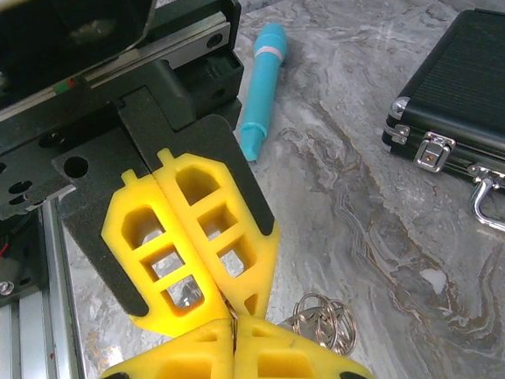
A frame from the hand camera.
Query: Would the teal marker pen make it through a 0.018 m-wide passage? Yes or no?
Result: no
